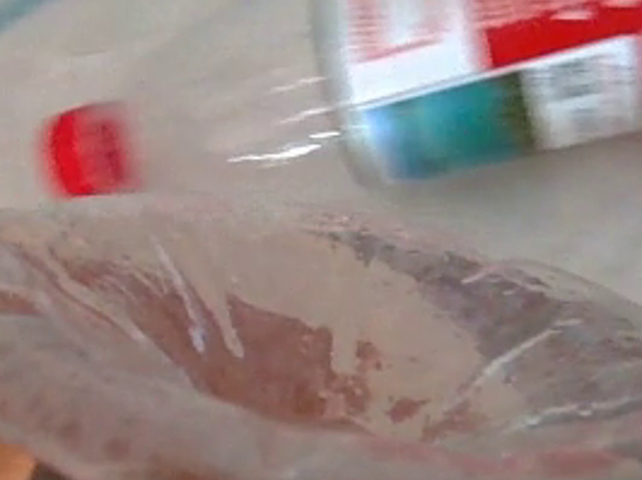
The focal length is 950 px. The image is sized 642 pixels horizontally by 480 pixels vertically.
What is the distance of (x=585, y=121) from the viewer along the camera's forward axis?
0.26 meters

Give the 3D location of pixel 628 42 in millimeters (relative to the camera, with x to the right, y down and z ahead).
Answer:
(71, -45, 239)

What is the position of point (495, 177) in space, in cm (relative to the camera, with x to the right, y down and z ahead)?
(5.2, -1.8, 29.7)

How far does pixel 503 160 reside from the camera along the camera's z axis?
275 mm

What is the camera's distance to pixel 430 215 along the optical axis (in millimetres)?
299

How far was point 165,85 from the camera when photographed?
0.35 meters

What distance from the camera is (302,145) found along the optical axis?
323 millimetres

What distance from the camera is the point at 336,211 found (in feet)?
1.02

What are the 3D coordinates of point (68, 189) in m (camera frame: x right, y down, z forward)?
(-0.079, -0.016, 0.296)

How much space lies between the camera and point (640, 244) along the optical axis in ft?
0.91

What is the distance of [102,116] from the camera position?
30.0 centimetres

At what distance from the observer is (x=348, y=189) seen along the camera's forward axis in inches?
12.26
